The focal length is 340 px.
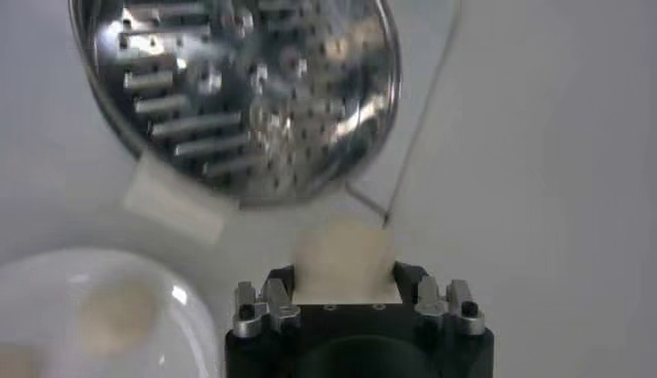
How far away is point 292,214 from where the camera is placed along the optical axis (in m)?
0.532

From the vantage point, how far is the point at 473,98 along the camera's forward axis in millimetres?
681

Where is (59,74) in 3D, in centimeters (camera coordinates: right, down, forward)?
(-32.5, -14.4, 39.9)

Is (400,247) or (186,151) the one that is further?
(400,247)

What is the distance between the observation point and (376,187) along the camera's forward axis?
2.007ft

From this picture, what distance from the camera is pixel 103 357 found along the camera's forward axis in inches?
15.82

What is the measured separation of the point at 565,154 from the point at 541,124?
0.371 feet

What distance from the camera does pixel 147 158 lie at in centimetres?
26.3

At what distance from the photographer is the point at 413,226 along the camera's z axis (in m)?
0.640

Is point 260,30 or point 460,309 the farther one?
point 260,30

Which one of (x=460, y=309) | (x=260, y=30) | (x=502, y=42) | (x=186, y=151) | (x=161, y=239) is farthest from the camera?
(x=502, y=42)

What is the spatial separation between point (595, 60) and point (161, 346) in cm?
114.8

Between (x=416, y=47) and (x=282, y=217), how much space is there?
0.445 metres

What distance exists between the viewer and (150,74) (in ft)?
1.032

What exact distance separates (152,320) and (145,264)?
7.6 cm

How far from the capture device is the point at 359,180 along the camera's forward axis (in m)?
0.597

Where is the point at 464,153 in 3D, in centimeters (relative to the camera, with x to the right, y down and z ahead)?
(26.5, -8.3, 67.1)

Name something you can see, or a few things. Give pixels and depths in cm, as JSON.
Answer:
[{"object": "bun", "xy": [344, 262], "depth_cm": 22.8}]
